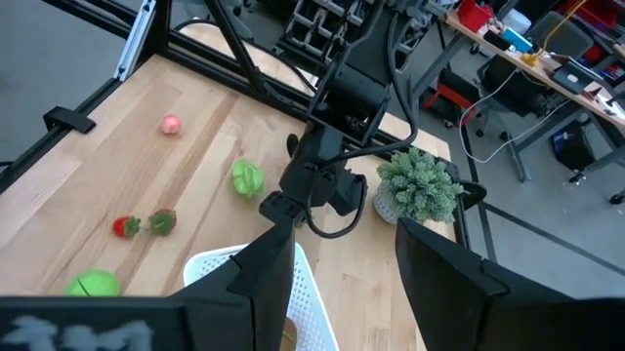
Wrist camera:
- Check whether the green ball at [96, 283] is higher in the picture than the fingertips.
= no
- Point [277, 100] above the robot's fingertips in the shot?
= yes
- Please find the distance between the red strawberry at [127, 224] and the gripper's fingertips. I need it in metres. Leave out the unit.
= 0.390
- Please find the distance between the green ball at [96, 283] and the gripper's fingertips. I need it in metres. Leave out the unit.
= 0.349
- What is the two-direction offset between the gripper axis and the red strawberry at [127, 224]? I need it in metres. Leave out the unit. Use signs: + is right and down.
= -0.252, 0.144
